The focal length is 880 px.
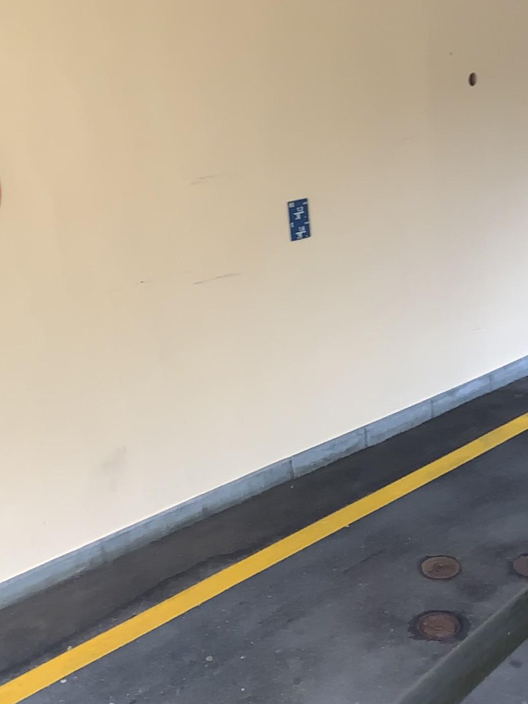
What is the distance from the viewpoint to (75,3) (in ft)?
13.4

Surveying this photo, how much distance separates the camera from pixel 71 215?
4290 millimetres

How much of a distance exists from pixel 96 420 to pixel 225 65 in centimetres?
195

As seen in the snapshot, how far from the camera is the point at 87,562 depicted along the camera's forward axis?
4.69 metres

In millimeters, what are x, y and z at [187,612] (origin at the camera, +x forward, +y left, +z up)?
(4228, 360, -1245)

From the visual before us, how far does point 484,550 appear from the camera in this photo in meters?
4.42

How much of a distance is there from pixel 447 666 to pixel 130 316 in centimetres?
384

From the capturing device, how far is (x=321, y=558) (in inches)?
180

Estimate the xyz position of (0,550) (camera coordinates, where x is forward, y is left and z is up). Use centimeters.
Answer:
(443, 130, -98)

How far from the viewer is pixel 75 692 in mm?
3769

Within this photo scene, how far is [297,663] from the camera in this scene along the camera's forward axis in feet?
12.4

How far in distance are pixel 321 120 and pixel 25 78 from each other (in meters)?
1.69

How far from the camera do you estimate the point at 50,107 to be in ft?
13.5

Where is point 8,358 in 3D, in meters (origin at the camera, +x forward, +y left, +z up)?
(4.25, 1.21, -0.03)

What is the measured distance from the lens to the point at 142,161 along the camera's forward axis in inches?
175
